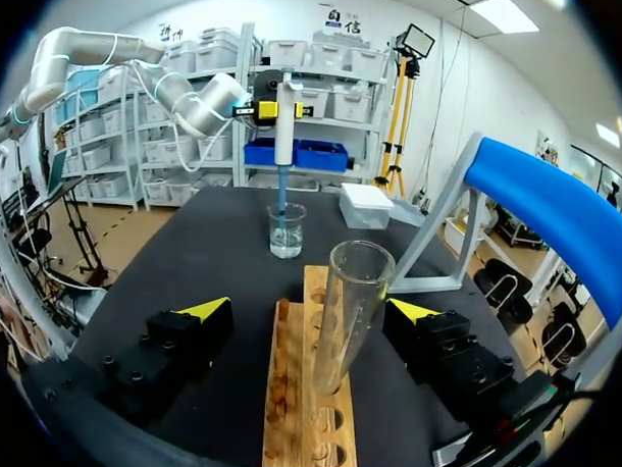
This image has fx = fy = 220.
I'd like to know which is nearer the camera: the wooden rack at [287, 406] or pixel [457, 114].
The wooden rack at [287, 406].

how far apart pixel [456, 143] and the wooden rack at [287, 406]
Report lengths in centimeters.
291.2 centimeters.

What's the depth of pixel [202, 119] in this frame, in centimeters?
40.8 centimeters.

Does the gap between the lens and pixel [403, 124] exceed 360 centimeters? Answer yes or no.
No.

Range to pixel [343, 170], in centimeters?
169.0 centimeters.

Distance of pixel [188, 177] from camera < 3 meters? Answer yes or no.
Yes.

